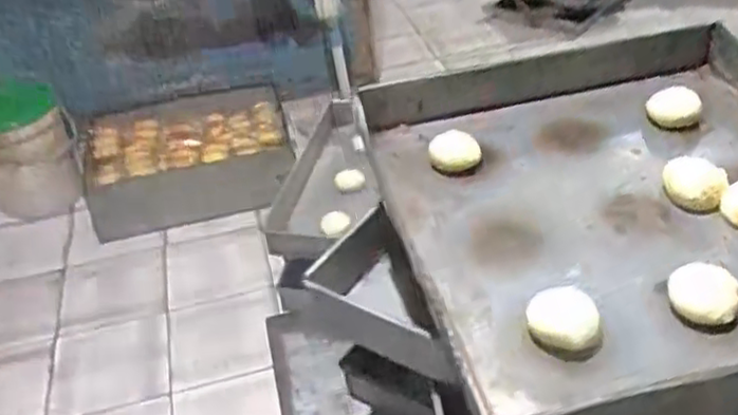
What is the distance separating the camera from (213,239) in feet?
7.74

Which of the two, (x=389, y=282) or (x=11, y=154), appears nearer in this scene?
(x=389, y=282)

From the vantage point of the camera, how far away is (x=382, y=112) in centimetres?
82.2

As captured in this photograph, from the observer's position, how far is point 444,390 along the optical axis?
63.4 centimetres

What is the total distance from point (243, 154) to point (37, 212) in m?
0.84

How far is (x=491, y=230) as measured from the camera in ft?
2.27

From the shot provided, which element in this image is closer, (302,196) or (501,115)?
(501,115)

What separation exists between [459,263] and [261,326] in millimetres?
1322

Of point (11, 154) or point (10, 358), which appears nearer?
point (10, 358)

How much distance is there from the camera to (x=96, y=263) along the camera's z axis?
231.2 centimetres

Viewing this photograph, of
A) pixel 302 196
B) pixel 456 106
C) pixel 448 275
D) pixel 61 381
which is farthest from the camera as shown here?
pixel 61 381

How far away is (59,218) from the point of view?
2.57 meters

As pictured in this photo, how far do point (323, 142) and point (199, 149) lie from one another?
1039 millimetres

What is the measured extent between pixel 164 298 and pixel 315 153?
2.951 ft

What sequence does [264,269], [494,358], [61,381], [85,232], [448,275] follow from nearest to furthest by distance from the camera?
[494,358] → [448,275] → [61,381] → [264,269] → [85,232]

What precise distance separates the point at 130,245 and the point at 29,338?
1.597ft

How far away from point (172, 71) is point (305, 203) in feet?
4.98

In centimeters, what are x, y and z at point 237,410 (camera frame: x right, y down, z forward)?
(-32.6, 50.3, 180.4)

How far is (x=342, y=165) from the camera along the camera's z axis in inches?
56.18

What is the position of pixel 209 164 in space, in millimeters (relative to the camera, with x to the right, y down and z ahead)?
(-525, -143, 2408)

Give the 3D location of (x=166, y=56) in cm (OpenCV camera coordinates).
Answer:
(-73.9, -55.2, 267.2)

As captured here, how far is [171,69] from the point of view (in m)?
2.77

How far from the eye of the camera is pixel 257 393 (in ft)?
6.00
